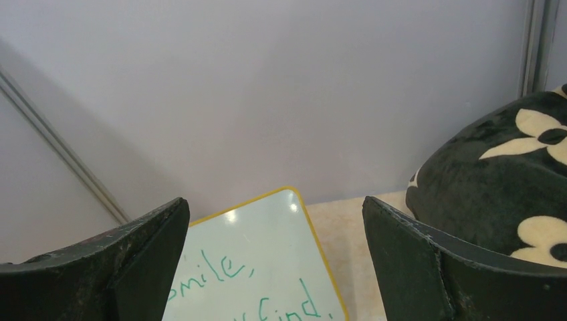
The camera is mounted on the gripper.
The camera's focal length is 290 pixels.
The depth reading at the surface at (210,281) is 21.2 in.
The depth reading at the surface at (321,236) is 29.5 in.
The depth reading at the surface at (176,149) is 32.9 in.
